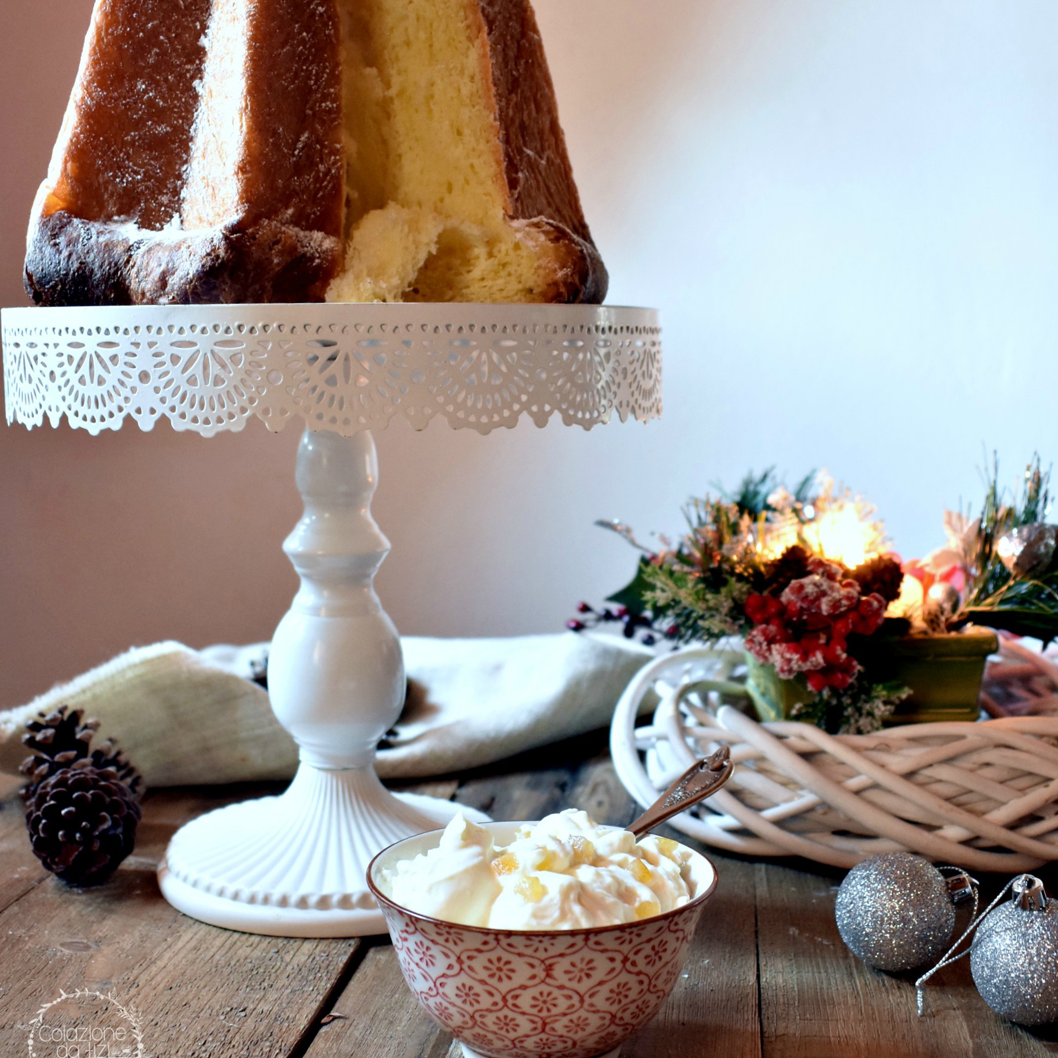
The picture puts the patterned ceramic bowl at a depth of 65.6 cm.
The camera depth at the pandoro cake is 78.1 cm.
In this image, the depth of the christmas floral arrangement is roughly 88.1 cm.
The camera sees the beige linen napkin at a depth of 98.1 cm.
